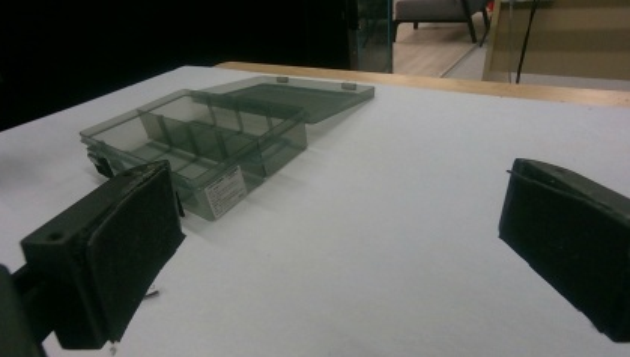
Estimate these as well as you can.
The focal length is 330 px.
Of the pair the surface at [542, 225] and the box at [196, 139], the one farther out is the box at [196, 139].
From the viewpoint of this photo, the surface at [382, 15] is 180.5 cm away.
In this image, the depth of the surface at [387, 317] is roughly 16.7 cm.
The surface at [501, 59] is at a depth of 142.1 cm.
